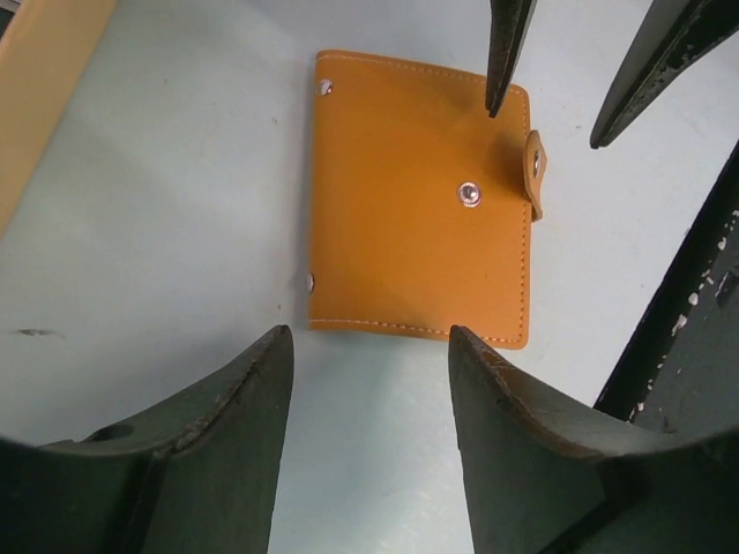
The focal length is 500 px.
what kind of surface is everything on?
it's a smooth, pale whitish surface with a few small marks on it.
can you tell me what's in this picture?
an orange-brown leather-looking wallet or card case with stitched edges and metal snaps lies on a pale surface, with dark gripper fingers reaching in from the top and bottom.
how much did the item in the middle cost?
can't tell from the photo
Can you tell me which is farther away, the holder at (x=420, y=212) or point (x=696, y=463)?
the holder at (x=420, y=212)
